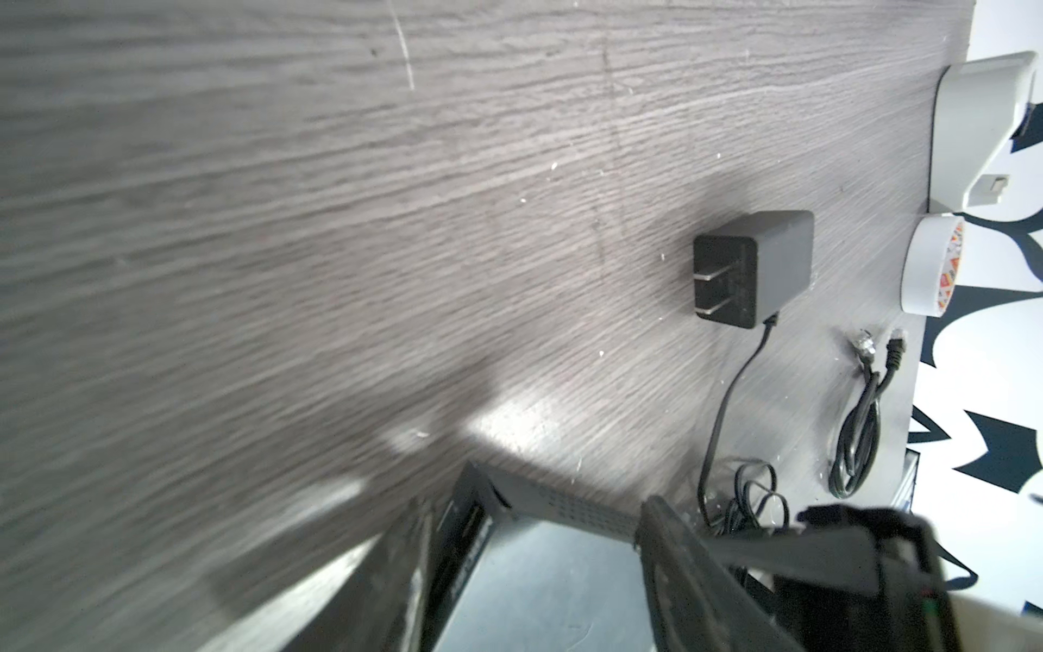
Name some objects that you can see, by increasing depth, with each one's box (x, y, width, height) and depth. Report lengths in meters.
- black power adapter: [693, 210, 121, 119], 0.142 m
- coiled black cable: [828, 331, 78, 168], 0.332 m

